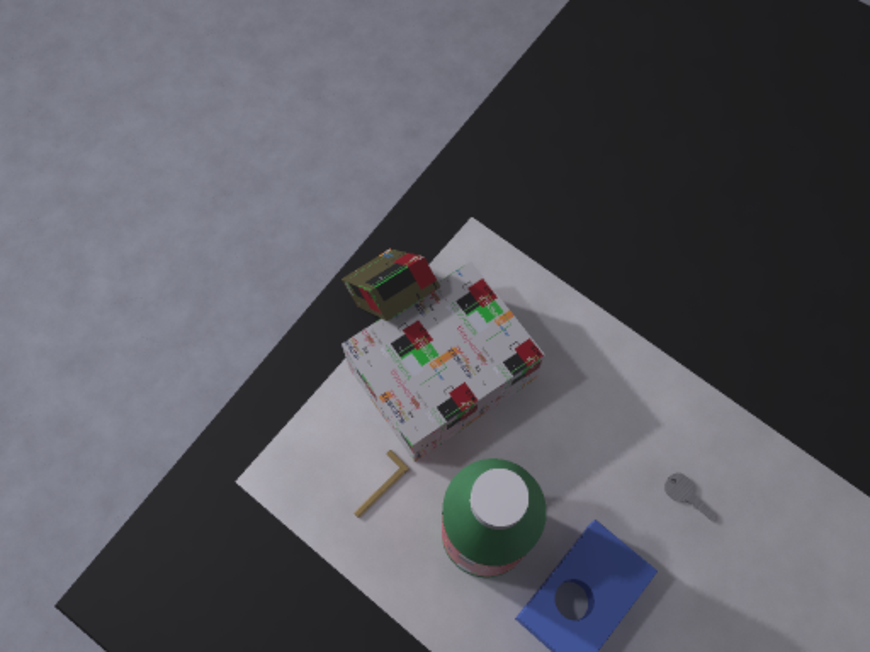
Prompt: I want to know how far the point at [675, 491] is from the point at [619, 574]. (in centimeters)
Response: 8 centimetres

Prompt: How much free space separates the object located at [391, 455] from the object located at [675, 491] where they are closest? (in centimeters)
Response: 18 centimetres

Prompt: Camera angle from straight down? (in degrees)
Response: 21 deg

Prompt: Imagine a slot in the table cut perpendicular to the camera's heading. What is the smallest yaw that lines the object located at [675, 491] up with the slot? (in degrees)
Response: 46 deg

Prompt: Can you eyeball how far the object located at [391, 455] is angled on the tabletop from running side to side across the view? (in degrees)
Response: 45 deg

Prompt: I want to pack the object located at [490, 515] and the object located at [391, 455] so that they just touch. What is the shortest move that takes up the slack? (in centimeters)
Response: 4 centimetres

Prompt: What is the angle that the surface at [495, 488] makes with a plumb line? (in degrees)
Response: 90 deg

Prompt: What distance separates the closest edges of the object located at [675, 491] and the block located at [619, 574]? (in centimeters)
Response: 5 centimetres

